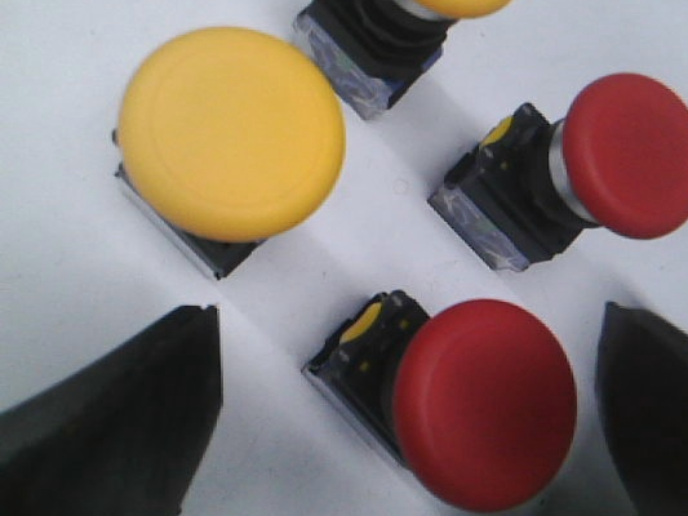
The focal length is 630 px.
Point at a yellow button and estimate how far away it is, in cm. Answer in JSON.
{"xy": [230, 130], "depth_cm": 10.9}
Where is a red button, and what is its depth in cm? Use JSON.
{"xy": [483, 392], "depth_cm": 11.8}
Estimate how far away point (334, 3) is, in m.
0.167
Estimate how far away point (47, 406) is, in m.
0.072
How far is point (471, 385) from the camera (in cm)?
11.8
